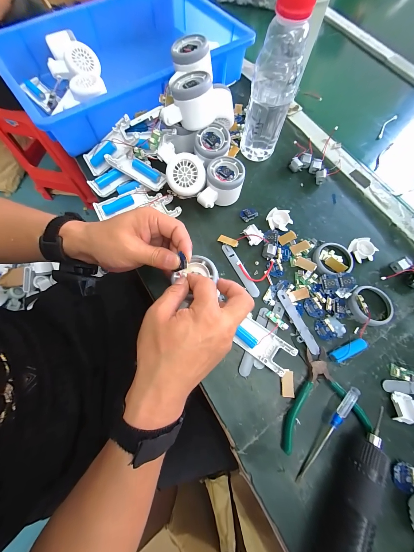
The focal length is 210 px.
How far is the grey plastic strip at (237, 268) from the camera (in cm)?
32.0
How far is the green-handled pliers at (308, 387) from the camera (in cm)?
25.8
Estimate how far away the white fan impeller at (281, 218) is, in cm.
34.8
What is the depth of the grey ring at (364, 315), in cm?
30.1
